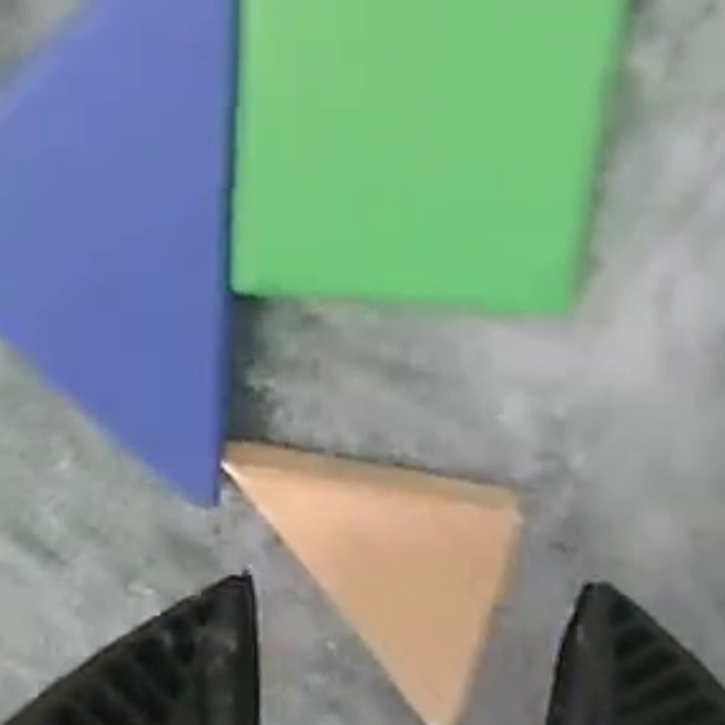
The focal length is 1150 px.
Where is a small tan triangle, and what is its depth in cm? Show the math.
Location: (393, 555)
Endpoints: (328, 599), (474, 484)
Size in the image = sqrt((474 - 328)**2 + (599 - 484)**2) = 186 px
Physical size ~ 2.2 cm
Distance = focal length * physical size / size in the image = 1150 * 2.2 / 186 = 13.6 cm
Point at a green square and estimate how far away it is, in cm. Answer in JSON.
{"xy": [426, 115], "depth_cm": 11.1}
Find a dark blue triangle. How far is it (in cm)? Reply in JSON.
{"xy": [105, 232], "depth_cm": 11.5}
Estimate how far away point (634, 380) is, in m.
0.130
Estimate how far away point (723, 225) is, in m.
0.122
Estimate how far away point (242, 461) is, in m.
0.129
